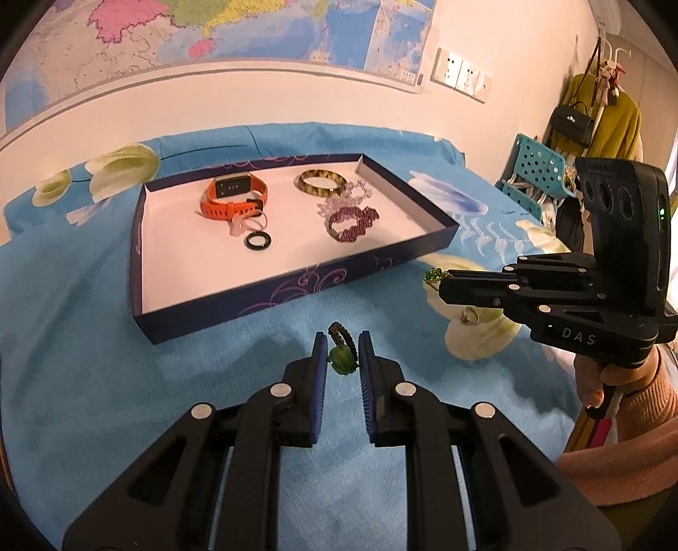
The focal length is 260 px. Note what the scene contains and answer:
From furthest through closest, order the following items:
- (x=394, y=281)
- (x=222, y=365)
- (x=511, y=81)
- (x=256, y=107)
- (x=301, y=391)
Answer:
(x=511, y=81) → (x=256, y=107) → (x=394, y=281) → (x=222, y=365) → (x=301, y=391)

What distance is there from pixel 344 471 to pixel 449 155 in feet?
2.261

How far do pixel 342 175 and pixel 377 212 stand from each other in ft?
0.309

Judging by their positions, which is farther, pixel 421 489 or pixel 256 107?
pixel 256 107

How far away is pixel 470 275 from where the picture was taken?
15.4cm

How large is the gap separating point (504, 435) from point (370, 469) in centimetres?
9.1

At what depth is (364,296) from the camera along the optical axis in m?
0.202

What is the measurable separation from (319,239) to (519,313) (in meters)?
0.177

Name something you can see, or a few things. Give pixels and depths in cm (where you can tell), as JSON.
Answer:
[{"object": "orange watch", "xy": [233, 197]}, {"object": "purple-walled tray", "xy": [254, 297], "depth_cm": 15.9}, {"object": "tortoiseshell bangle", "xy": [322, 182]}, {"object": "maroon beaded bracelet", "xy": [352, 223]}, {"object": "dark cord", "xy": [340, 358]}, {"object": "green-stoned ring", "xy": [433, 276]}]

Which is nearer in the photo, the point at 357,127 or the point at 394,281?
the point at 394,281

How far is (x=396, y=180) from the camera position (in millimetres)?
315

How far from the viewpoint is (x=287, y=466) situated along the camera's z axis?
0.107 m

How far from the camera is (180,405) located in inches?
4.48

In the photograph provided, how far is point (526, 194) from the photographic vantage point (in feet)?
2.649

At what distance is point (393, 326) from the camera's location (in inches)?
7.32

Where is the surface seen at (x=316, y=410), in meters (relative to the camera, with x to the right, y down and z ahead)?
(-0.008, 0.043, 0.075)

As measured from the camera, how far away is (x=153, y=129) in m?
0.258

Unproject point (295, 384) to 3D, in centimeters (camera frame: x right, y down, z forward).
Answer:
(-1.6, 3.9, 8.4)
